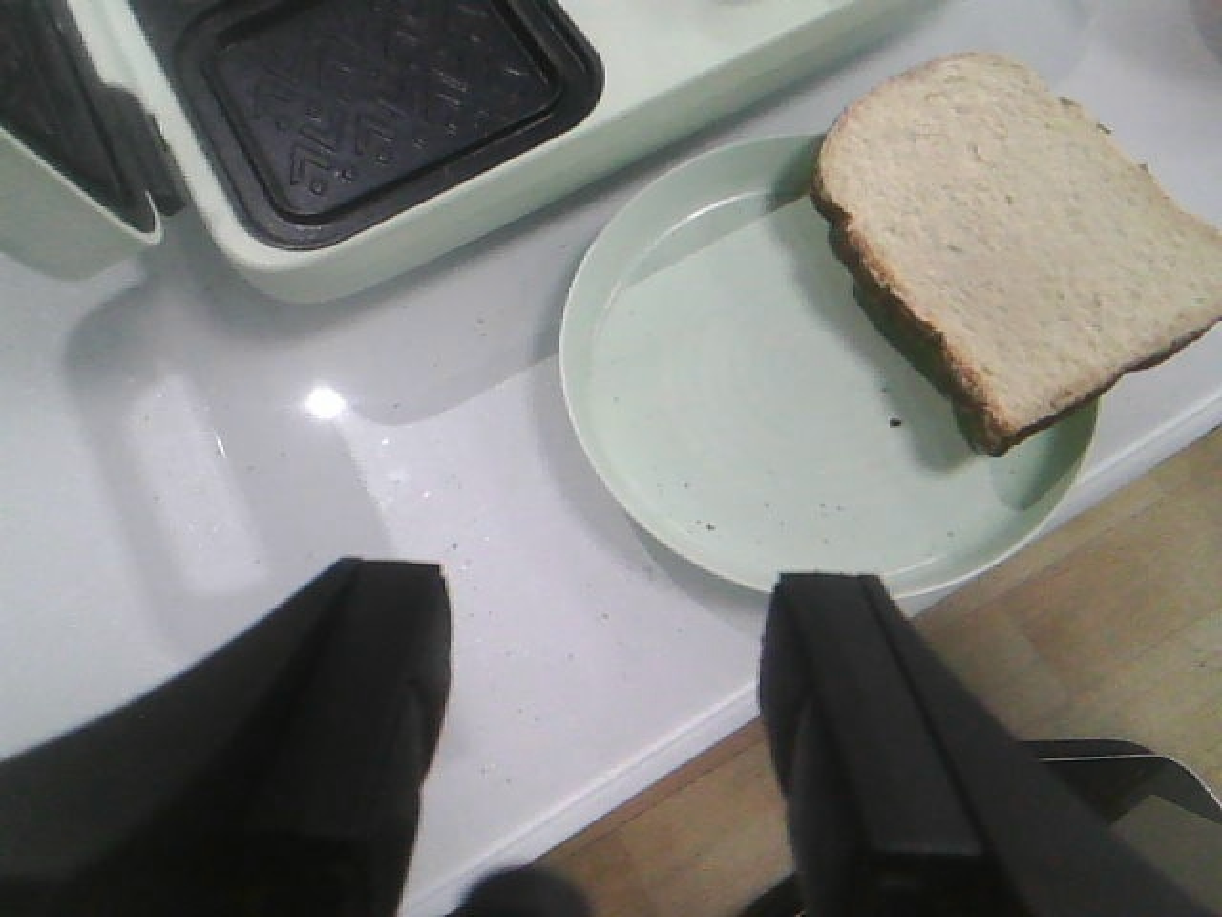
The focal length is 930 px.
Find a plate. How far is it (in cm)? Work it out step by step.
Location: (764, 381)
Endpoints: (610, 223), (987, 566)
Size in the image = sqrt((987 - 610)^2 + (566 - 223)^2) = 510 px
Real size: about 17.8 cm
Depth = focal length * real size / size in the image = 930 * 17.8 / 510 = 32.5 cm
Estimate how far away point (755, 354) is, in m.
0.346
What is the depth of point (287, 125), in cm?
33.8
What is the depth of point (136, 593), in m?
0.326
